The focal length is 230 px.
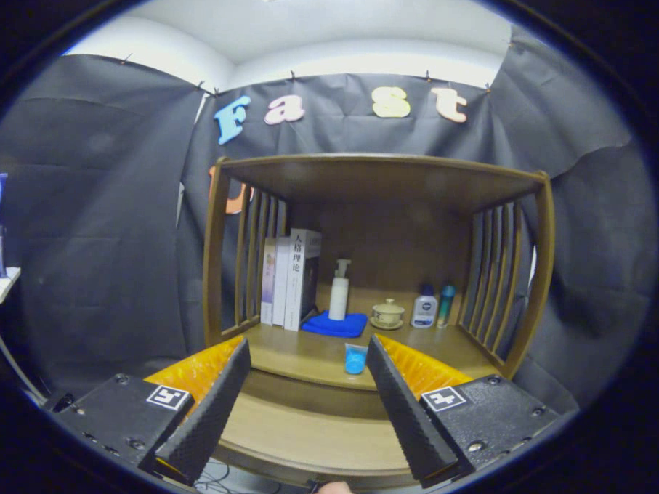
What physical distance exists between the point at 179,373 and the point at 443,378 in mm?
125

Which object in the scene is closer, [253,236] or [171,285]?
[253,236]

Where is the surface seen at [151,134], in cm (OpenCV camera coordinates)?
(-86.0, -64.1, 75.5)

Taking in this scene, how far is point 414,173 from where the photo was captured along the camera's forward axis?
0.35 meters

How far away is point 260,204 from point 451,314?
60.3cm

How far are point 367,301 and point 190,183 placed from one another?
3.496 ft

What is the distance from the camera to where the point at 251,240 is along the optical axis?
0.50 m

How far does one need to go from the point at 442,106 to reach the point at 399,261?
97.4cm

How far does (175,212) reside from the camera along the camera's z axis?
984 mm

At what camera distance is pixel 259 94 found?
41.73 inches

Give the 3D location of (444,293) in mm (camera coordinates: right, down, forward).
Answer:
(308, 142, 559)

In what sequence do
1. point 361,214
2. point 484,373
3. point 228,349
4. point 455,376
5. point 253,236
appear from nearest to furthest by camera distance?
point 455,376 → point 228,349 → point 484,373 → point 253,236 → point 361,214

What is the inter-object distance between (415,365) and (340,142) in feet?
3.47

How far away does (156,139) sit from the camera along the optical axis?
791 mm

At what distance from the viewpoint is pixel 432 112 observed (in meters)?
0.88

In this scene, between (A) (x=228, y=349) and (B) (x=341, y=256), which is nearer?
(A) (x=228, y=349)

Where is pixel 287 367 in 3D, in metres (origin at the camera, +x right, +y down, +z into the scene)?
(-0.066, 0.227, 0.331)

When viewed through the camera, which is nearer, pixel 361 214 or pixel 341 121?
pixel 361 214

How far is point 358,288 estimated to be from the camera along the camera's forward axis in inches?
25.16

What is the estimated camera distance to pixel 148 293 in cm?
86.5

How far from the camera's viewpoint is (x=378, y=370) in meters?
0.12

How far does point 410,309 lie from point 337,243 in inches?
11.80

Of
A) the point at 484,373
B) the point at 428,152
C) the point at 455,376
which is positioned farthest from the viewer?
the point at 428,152
